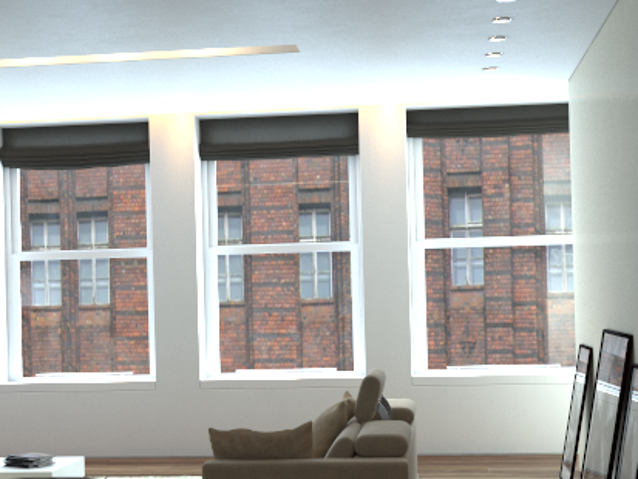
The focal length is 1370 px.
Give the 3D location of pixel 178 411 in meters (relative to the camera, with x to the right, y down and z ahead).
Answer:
(-1.23, 1.51, 11.92)

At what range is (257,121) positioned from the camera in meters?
12.2

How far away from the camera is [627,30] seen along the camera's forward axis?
293 inches

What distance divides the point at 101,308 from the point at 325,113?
268cm

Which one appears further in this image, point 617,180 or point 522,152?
point 522,152

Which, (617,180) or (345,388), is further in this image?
(345,388)

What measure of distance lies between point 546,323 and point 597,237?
302cm

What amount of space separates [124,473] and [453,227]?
3.61 meters

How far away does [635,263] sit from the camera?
735 cm

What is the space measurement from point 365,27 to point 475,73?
2.10 metres

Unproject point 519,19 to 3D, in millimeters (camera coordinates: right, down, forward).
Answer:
(1184, -1301, 8244)

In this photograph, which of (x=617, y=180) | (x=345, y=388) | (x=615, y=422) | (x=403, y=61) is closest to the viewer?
(x=615, y=422)

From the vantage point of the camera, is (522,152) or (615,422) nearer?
(615,422)

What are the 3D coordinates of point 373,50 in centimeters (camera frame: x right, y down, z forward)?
(35, -124, 910)

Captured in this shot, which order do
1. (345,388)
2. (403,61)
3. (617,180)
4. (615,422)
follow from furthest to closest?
(345,388) → (403,61) → (617,180) → (615,422)

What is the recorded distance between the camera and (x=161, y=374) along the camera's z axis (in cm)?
1195

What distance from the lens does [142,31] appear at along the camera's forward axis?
819 cm

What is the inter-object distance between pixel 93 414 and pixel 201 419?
3.19ft

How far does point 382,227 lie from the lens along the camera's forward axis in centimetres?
1183

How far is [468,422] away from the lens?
11.7m

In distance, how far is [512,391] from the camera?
11.7 meters

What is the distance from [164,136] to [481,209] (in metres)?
2.85

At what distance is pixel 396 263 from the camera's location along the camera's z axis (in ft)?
38.7
